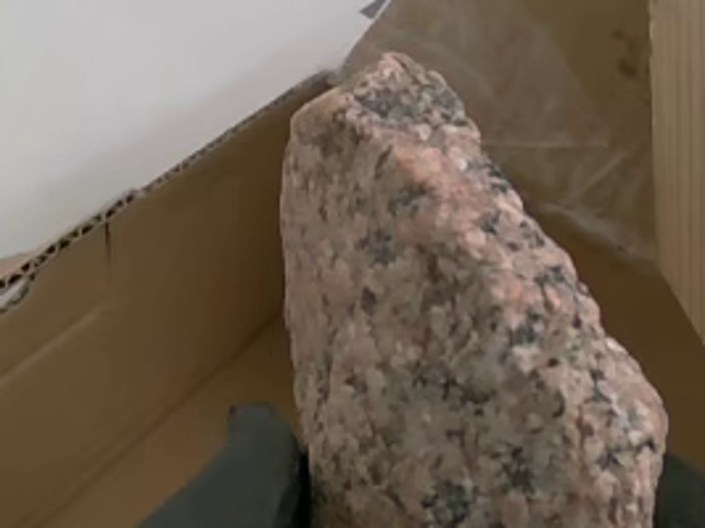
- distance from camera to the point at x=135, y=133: 0.418m.
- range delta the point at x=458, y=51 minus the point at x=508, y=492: 0.193m.
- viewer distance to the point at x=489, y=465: 0.080m.
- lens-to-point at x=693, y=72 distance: 0.139m.
